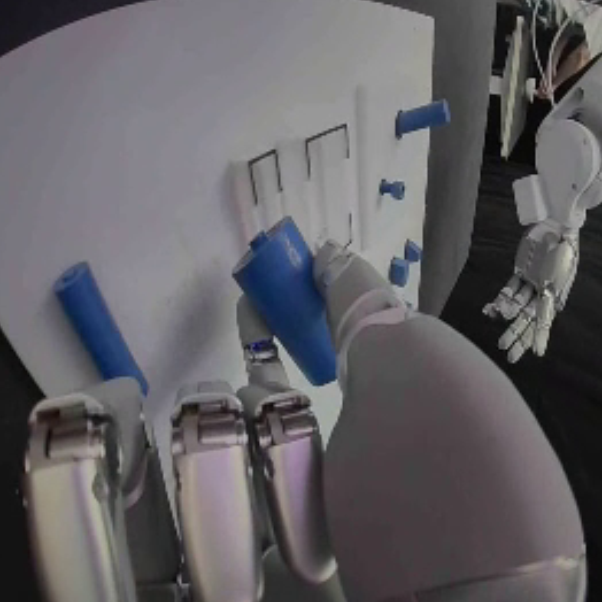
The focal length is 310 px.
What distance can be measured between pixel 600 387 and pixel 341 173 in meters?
1.18

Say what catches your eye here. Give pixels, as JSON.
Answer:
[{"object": "short blue peg", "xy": [286, 309]}]

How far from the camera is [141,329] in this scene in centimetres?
13.1

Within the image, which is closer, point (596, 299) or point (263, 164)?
point (263, 164)

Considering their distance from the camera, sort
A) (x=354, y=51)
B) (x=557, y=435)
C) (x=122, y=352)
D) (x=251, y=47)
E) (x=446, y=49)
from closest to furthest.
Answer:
(x=122, y=352) < (x=251, y=47) < (x=354, y=51) < (x=446, y=49) < (x=557, y=435)

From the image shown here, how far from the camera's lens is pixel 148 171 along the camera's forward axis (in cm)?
11.8

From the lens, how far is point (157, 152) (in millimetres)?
119

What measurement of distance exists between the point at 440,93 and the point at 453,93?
65 millimetres

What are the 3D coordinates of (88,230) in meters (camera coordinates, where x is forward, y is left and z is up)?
(0.104, 0.081, 0.023)

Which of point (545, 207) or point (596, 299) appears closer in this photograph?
point (545, 207)

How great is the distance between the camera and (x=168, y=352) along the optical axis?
14.5 cm

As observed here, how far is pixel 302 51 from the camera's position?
6.39 inches

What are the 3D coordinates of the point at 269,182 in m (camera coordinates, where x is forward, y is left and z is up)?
(0.170, 0.018, 0.053)

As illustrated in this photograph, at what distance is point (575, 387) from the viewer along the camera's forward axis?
2.504ft

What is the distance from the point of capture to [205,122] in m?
0.13

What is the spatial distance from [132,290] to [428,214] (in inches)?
15.48

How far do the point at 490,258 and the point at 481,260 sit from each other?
6.2cm

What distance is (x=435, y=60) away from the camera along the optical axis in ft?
1.02
